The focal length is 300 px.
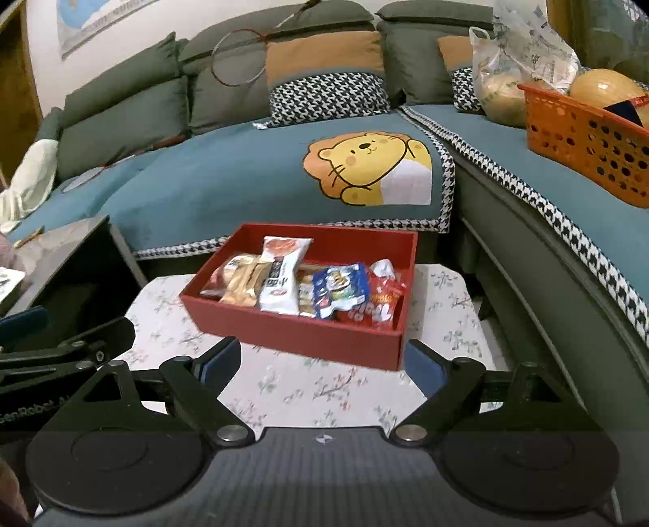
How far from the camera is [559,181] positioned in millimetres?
317

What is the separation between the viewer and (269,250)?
15.98 inches

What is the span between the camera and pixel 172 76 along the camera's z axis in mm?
952

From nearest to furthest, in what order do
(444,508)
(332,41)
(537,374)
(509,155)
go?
(444,508) < (537,374) < (509,155) < (332,41)

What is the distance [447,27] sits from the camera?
0.760 m

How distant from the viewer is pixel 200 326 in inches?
15.33

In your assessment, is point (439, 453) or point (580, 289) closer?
point (439, 453)

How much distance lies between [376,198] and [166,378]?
491mm

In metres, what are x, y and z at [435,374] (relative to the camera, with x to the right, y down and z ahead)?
(0.039, 0.036, 0.099)

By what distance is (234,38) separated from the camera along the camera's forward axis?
0.840 meters

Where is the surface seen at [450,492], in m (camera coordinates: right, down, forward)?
(0.021, 0.036, 0.037)

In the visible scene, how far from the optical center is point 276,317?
31.6cm

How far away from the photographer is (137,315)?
0.454 metres

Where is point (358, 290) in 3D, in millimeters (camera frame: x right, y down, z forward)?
(39, 18, 342)

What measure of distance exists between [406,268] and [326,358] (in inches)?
7.50

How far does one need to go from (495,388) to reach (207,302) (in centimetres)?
33.0

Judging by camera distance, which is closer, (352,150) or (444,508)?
(444,508)

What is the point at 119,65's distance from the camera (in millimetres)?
893

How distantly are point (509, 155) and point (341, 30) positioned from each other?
85.6 centimetres

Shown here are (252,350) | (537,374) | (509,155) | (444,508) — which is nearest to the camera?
(444,508)

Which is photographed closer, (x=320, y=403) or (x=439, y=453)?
(x=439, y=453)

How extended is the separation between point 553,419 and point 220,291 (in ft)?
1.271

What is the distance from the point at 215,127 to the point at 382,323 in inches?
38.15
